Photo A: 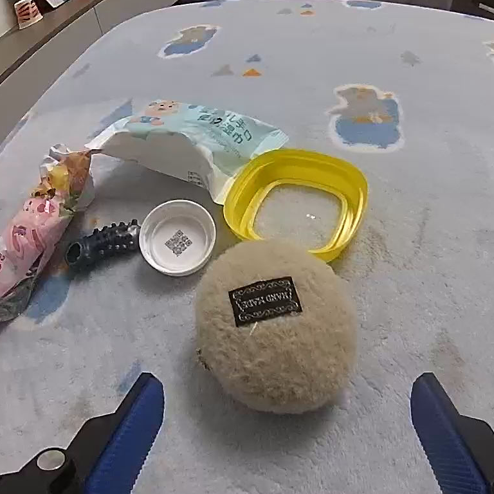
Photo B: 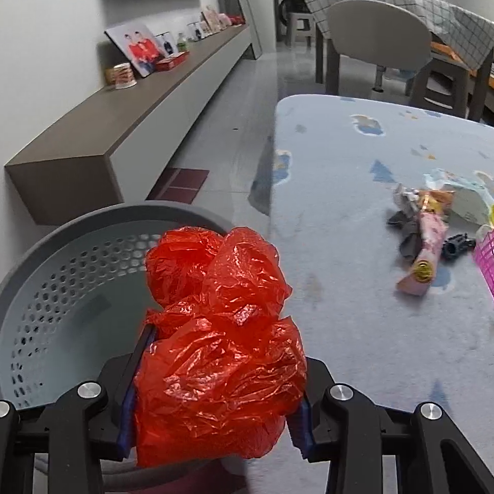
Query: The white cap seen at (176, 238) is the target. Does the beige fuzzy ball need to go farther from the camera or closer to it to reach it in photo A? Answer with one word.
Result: farther
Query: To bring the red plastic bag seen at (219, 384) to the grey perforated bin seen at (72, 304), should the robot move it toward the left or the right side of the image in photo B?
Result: left
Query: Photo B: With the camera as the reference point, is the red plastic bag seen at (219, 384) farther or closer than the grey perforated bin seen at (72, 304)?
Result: closer
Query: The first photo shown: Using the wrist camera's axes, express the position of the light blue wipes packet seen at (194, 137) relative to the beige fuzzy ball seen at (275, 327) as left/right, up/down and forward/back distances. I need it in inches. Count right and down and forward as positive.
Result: (-1.9, -3.8, 2.6)
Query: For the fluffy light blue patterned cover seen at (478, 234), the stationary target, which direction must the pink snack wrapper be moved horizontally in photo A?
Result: right
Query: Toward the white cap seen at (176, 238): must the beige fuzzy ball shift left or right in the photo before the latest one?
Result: left
